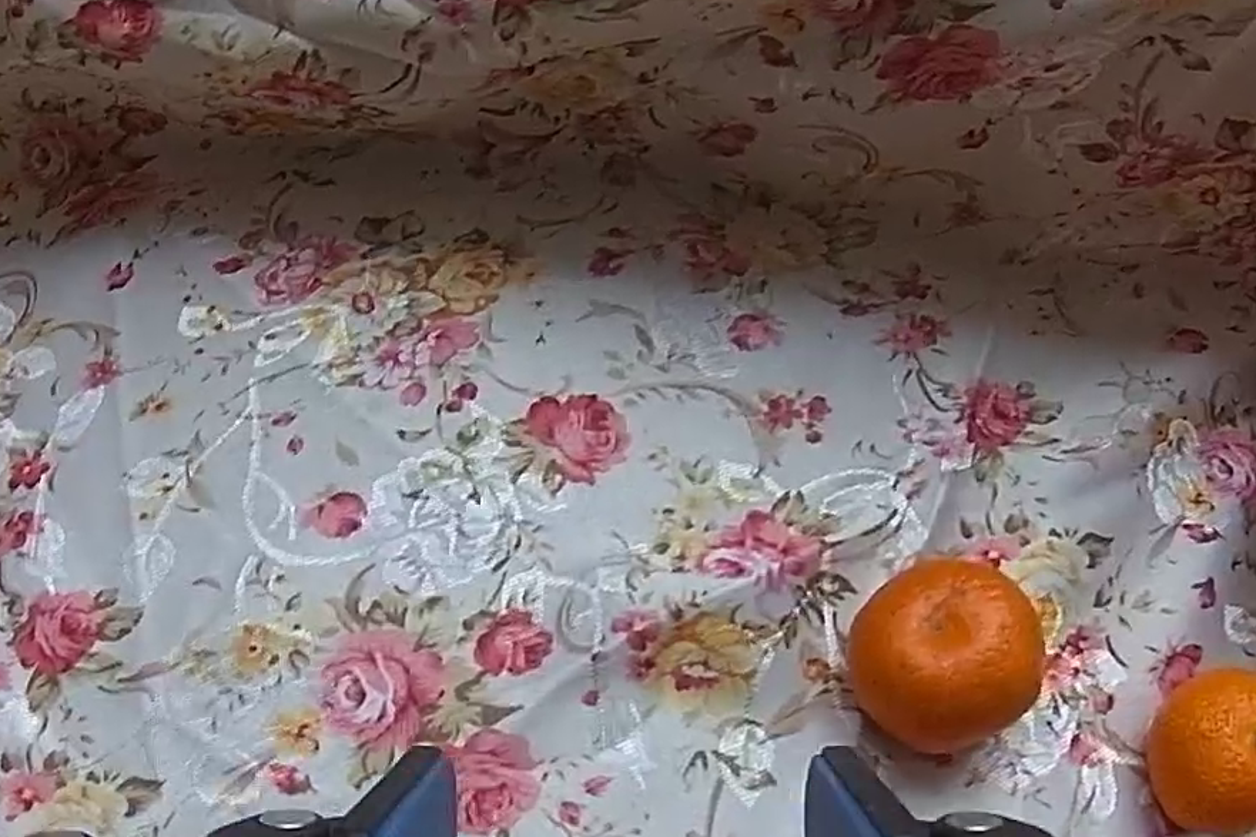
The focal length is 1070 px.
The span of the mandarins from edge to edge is 43 millimetres.
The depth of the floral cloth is 226 millimetres.
